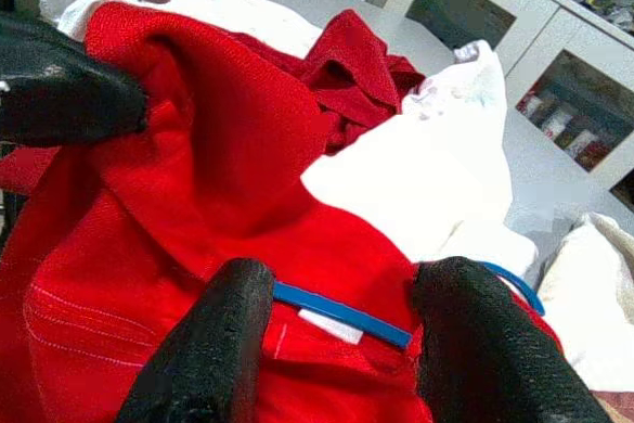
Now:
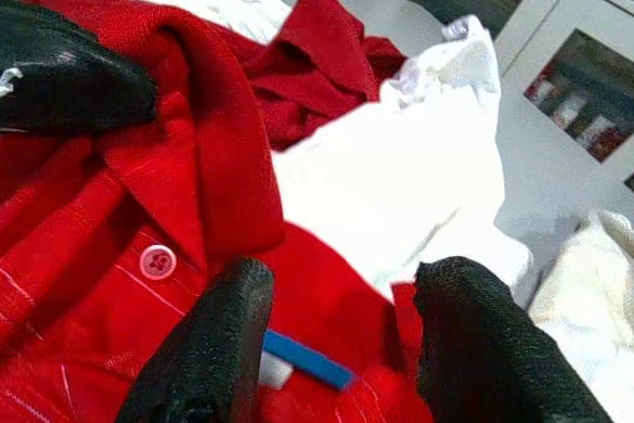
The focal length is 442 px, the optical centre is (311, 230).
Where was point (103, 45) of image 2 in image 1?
moved
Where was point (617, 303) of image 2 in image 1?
[610, 289]
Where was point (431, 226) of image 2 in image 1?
[451, 225]
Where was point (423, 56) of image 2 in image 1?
[440, 75]
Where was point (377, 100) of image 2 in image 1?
[401, 112]
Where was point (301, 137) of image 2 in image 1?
[345, 143]
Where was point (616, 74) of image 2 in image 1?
[600, 91]
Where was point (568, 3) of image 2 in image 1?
[556, 26]
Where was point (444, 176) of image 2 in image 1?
[461, 179]
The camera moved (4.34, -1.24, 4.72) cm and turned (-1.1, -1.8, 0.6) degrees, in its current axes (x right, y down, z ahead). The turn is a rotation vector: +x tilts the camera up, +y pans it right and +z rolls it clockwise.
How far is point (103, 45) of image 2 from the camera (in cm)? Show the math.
In image 1: it moved, so can't triangulate
Depth by eye ≈ 12.5 cm
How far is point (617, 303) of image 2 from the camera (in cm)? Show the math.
In image 1: (610, 289)
Lens distortion: small
Without the rotation = (610, 289) rotated by (1.1, 1.8, -0.6) degrees = (631, 278)
Disparity in y = 278 − 303 = -25 px
Pixels from centre = 278 − 230 = 48 px
Depth = (focal length × move down − pixels from centre × move ahead) ÷ disparity = (442 × (-1.24) − 48 × 4.72) ÷ (-25) = (-548.08 − 226.56) ÷ (-25) = -774.64 ÷ (-25) = 31.0 cm
